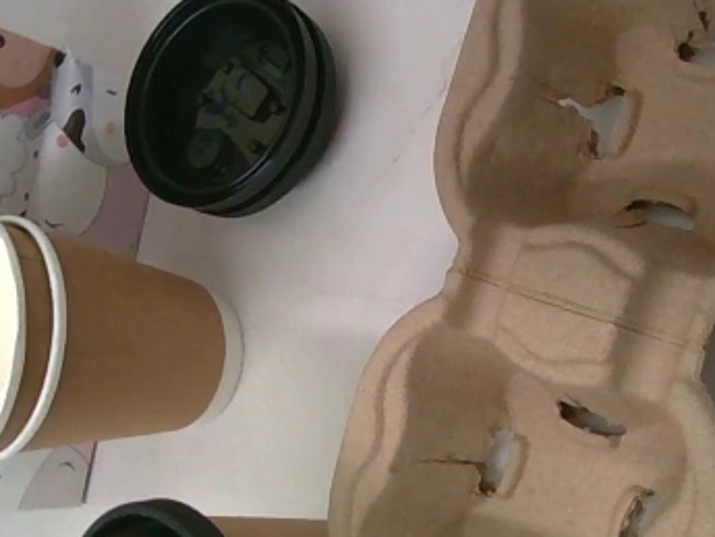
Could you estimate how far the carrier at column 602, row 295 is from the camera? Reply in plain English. The depth of the carrier at column 602, row 295 is 19.1 centimetres.
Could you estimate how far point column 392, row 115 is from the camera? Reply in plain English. The depth of point column 392, row 115 is 31.1 centimetres.
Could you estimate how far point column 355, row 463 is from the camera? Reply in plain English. The depth of point column 355, row 463 is 23.2 centimetres.
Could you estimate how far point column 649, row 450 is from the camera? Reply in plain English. The depth of point column 649, row 450 is 21.7 centimetres.
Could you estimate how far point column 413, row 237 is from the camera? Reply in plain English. The depth of point column 413, row 237 is 29.5 centimetres.
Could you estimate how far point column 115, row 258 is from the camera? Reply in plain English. The depth of point column 115, row 258 is 31.4 centimetres.
